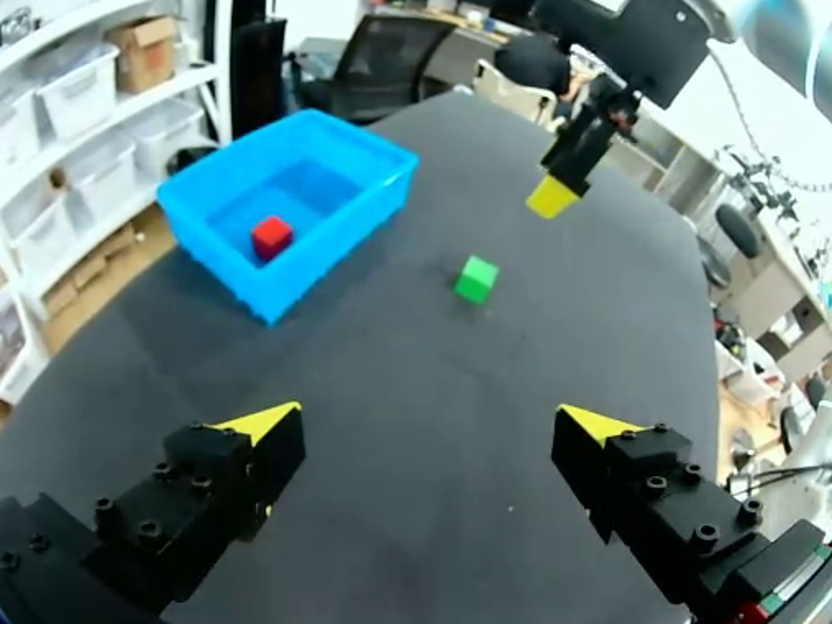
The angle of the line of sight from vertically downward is 37 deg.
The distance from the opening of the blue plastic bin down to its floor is 68 millimeters.
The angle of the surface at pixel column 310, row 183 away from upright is 88 deg.
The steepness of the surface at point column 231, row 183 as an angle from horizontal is 85 deg.
